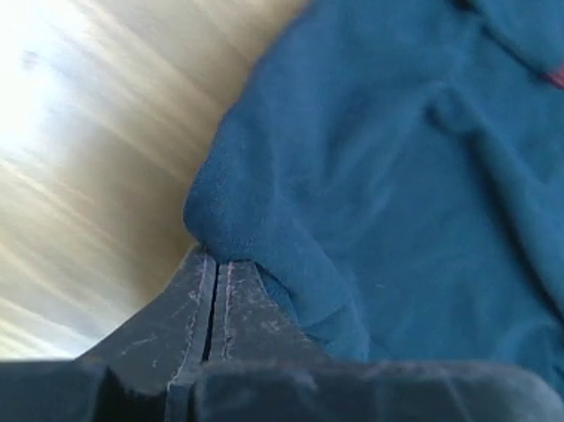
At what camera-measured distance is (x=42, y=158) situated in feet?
0.804

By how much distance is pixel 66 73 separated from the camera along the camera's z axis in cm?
24.6

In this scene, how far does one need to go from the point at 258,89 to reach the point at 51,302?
13.3cm

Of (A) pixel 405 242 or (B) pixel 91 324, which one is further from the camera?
(A) pixel 405 242

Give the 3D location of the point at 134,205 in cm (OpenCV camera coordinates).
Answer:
(-6.9, -0.2, 26.7)

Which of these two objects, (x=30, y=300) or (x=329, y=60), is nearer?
(x=30, y=300)

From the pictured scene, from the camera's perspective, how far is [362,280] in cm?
32.7

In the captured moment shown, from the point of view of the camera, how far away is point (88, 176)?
0.838 feet

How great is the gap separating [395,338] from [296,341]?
0.269 metres

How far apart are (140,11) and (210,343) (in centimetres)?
21.2

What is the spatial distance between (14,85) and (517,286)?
1.042 ft

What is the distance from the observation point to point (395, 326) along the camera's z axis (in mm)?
342

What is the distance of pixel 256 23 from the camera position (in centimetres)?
28.7

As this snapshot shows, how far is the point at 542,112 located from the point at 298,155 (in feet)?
0.616

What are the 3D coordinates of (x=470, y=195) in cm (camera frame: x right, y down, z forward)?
(11.4, -1.0, 36.0)

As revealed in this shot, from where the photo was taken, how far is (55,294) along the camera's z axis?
255 millimetres

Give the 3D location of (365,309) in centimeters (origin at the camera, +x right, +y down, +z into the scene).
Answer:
(4.6, 5.5, 32.9)

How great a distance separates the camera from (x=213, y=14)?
27.6 cm

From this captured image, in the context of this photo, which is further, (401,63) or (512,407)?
(401,63)

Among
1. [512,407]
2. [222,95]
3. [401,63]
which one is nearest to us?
[512,407]

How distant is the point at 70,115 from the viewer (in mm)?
249

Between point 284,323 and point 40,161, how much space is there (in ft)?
0.618

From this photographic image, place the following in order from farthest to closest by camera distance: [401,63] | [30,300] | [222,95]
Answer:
[401,63] → [222,95] → [30,300]
